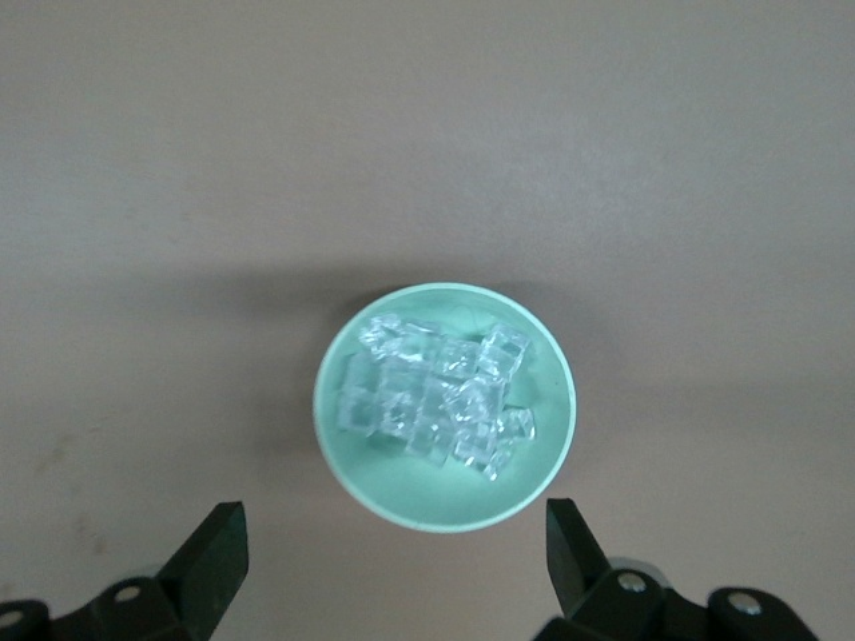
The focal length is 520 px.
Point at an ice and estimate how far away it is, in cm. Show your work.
Pixel: (502, 346)
Endpoints: (481, 342), (521, 361)
Apparent span = sqrt((521 - 481)**2 + (361 - 342)**2) = 44 px
Physical span ~ 2.5 cm
Depth = focal length * physical span / apparent span = 520 * 2.5 / 44 = 29.5 cm
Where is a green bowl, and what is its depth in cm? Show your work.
Pixel: (422, 497)
Endpoints: (314, 407), (575, 407)
Apparent span = 575 - 314 = 261 px
Physical span ~ 13.5 cm
Depth = focal length * physical span / apparent span = 520 * 13.5 / 261 = 26.9 cm
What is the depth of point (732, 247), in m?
0.299
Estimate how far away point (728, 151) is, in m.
0.290
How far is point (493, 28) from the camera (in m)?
0.284
